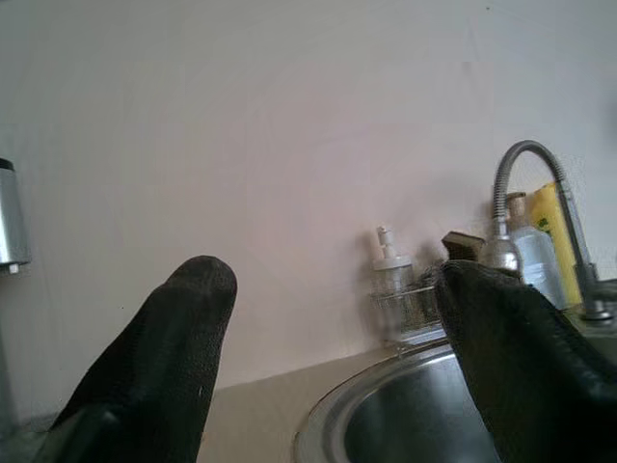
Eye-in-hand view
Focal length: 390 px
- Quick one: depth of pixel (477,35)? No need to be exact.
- ~67 centimetres
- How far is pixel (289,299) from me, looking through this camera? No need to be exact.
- ~61 centimetres
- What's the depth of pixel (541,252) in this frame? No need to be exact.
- ~57 centimetres
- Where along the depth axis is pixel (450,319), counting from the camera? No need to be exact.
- ~9 centimetres
